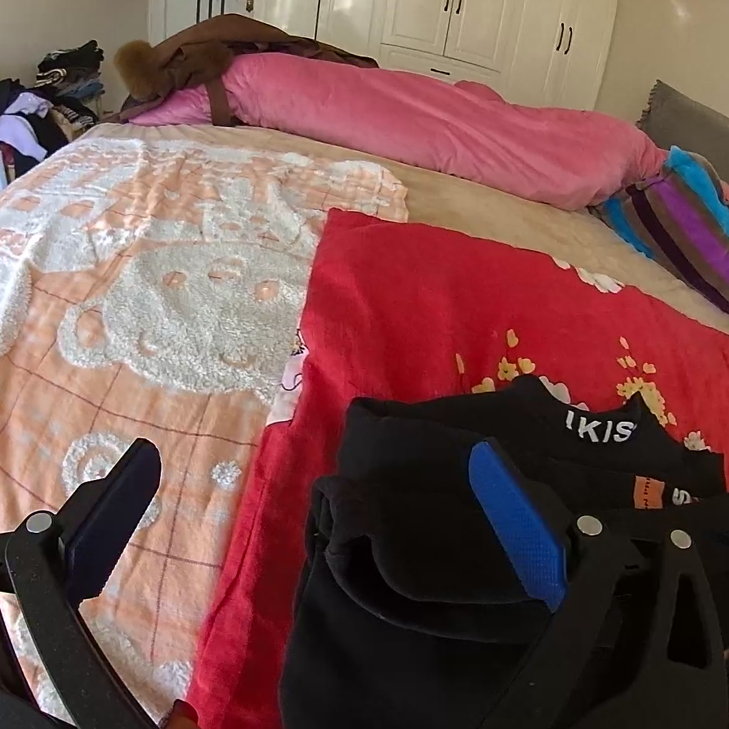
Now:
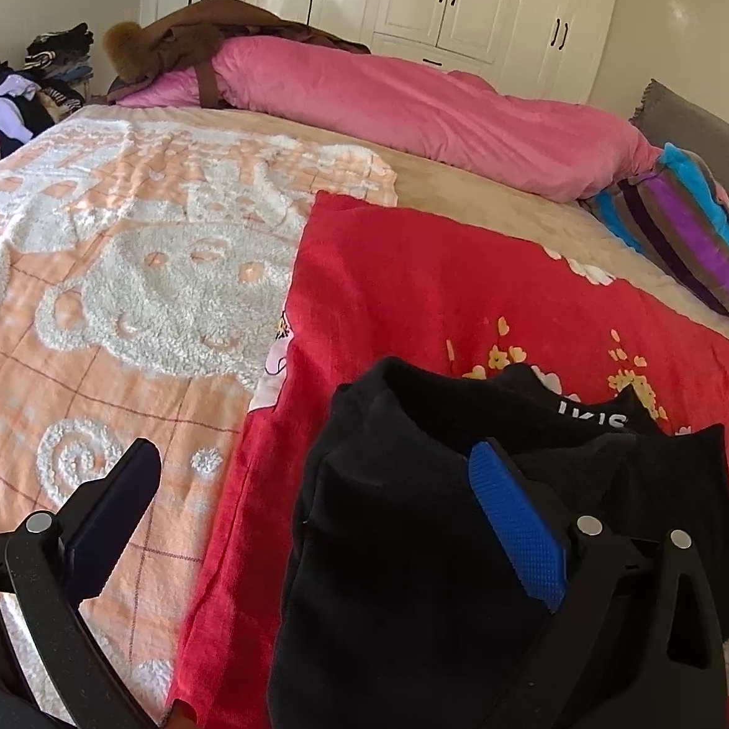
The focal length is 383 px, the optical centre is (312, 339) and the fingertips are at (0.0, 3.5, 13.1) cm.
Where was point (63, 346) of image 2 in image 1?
[85, 364]
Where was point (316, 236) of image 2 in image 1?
[329, 254]
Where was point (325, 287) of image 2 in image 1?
[338, 305]
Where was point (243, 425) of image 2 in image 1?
[261, 439]
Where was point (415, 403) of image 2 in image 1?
[424, 417]
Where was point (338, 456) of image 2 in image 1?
[351, 467]
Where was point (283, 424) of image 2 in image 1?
[299, 437]
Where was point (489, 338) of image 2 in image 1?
[497, 350]
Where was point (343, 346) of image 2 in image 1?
[356, 361]
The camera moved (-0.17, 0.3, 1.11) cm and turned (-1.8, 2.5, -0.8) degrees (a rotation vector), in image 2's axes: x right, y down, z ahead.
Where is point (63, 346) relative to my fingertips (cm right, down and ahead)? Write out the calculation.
Match in image 1: (85, 364)
Lens distortion: too large to triangulate
Estimated depth ~ 23.7 cm
Right of the camera ~ -18.2 cm
Down from the camera ~ 0.6 cm
Offset = (right, down, depth) - fingertips = (-18.2, 0.6, 23.7) - (0.0, 3.5, 13.1) = (-18.2, -2.9, 10.6) cm
If I closed now, would that point be between the fingertips? no
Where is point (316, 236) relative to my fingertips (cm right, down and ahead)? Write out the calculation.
Match in image 1: (329, 254)
Lens distortion: small
Corrected for the turn = (329, 254) rotated by (1.8, -2.5, 0.8) degrees = (314, 242)
Shift in y = 242 - 236 = 6 px, too small to triangulate
Estimated depth ~ 32.8 cm
Right of the camera ~ 0.4 cm
Down from the camera ~ -9.0 cm
Offset = (right, down, depth) - fingertips = (0.4, -9.0, 32.8) - (0.0, 3.5, 13.1) = (0.4, -12.5, 19.7) cm
If I closed now, would that point be between the fingertips? no
